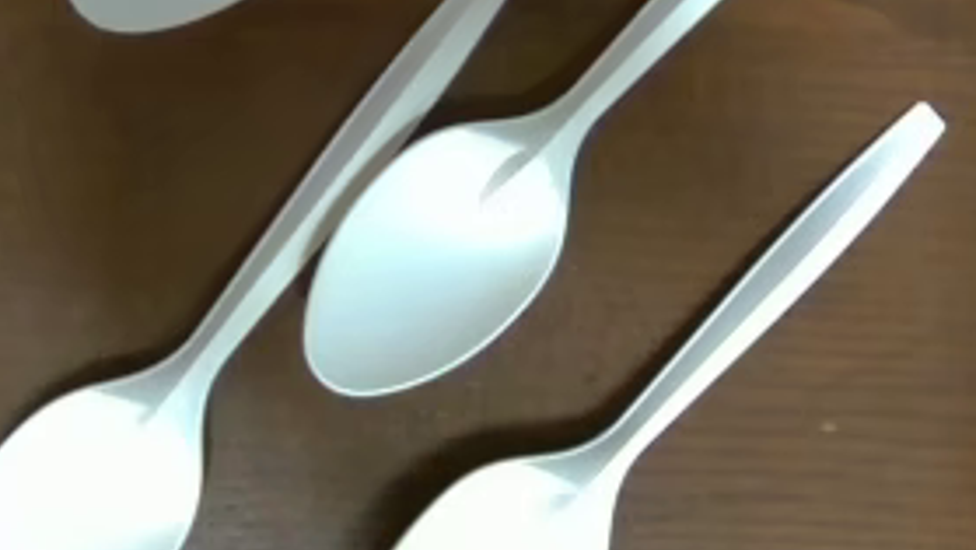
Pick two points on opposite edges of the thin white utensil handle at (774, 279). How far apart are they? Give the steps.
Actual size ≈ 10.1 cm
Edges: (598, 456), (937, 117)
Size in pixels = sqrt((937 - 598)^2 + (456 - 117)^2) = 479 px
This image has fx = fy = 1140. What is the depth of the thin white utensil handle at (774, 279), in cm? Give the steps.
Distance from the camera = focal length * actual size / size in pixels = 1140 * 10.1 / 479 = 24.0 cm
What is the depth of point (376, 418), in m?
0.221
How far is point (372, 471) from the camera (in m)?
0.220
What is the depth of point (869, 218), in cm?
23.5
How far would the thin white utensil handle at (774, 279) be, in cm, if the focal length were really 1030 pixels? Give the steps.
Distance from the camera = focal length * actual size / size in pixels = 1030 * 10.1 / 479 = 21.7 cm
